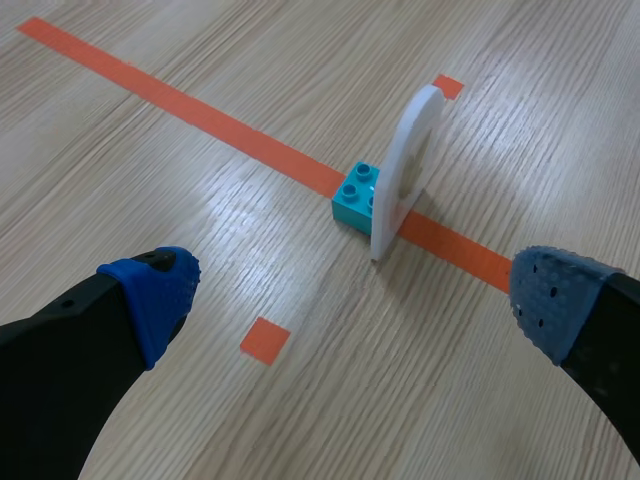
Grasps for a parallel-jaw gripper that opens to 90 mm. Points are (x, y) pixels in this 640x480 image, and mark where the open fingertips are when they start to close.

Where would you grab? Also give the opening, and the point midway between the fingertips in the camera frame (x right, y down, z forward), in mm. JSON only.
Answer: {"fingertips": [[370, 150], [436, 179]], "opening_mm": 34, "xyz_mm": [38, -40, 186]}

